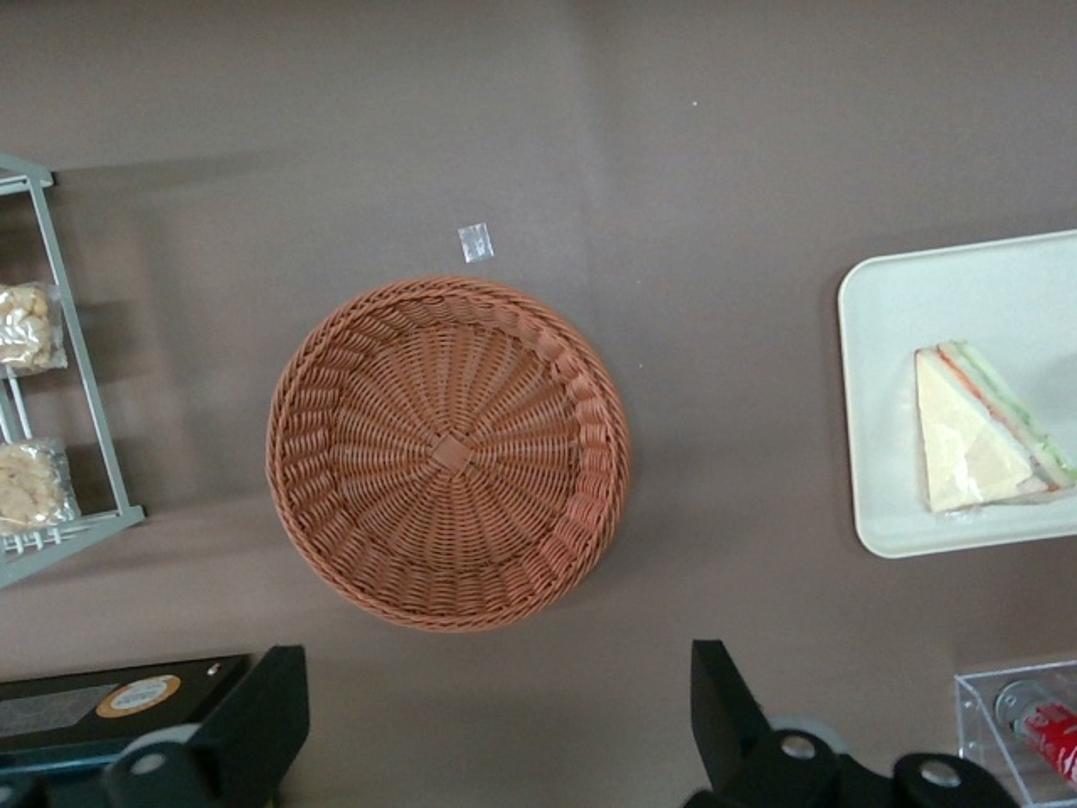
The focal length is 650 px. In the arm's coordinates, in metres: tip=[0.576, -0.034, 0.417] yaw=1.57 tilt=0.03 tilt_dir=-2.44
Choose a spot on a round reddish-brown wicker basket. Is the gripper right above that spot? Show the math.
Round reddish-brown wicker basket: pixel (448, 453)
Going straight down, the gripper lands at: (535, 408)
Offset right in the image ≈ -0.076 m
Offset up in the image ≈ -0.040 m
Image right, in the arm's axes = (cos(yaw), sin(yaw)) = (cos(1.57), sin(1.57)) = (0.001, 1.000)
Image up, in the arm's axes = (-sin(yaw), cos(yaw)) = (-1.000, 0.001)
Move = offset right · image right + offset up · image up = -0.076 · (0.001, 1.000) + (-0.040) · (-1.000, 0.001) = (0.040, -0.076) m
Goal = tip + move = (0.576, -0.034) + (0.040, -0.076) = (0.616, -0.110) m
Length of the move = √(0.040² + (-0.076)²) = 0.086 m
Lined up (within 0.02 m)? 0.086 ≥ 0.02, so no
